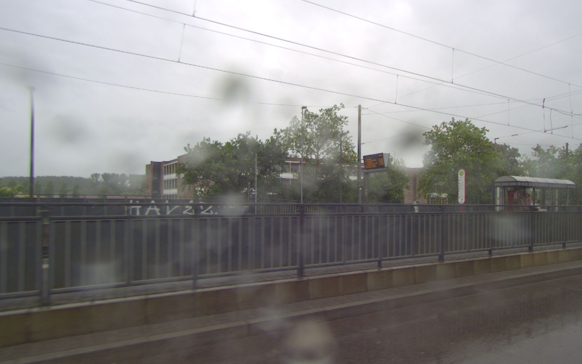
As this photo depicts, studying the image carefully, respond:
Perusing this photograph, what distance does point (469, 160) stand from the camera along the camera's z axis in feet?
140

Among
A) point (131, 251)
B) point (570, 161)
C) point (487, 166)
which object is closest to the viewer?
point (131, 251)

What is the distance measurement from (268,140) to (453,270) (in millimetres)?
30710

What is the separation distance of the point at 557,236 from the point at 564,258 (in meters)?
0.58

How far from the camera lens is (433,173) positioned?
142 ft

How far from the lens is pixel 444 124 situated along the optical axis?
48052 millimetres

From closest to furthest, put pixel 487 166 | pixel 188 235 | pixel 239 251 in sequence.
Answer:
pixel 188 235 → pixel 239 251 → pixel 487 166

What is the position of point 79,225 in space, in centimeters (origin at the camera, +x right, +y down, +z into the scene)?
(-671, 132, 1154)

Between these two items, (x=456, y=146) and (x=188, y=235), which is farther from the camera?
(x=456, y=146)

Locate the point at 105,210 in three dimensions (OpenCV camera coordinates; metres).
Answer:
(-7.33, 1.09, 14.36)

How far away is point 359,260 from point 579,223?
6738 millimetres

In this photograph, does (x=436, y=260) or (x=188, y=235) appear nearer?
(x=188, y=235)

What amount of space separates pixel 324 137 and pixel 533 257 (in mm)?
29241

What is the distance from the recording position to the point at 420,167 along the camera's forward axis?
1820 inches

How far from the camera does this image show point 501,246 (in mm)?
7205

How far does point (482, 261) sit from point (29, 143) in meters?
14.8

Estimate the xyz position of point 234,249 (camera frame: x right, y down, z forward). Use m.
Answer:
(-0.70, 0.81, 4.39)

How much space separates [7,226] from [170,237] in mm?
9625

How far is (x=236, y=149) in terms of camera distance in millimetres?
34256

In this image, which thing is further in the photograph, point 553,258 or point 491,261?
point 553,258

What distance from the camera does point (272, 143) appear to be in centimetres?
3483

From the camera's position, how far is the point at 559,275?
686cm

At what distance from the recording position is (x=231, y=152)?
30.6 m
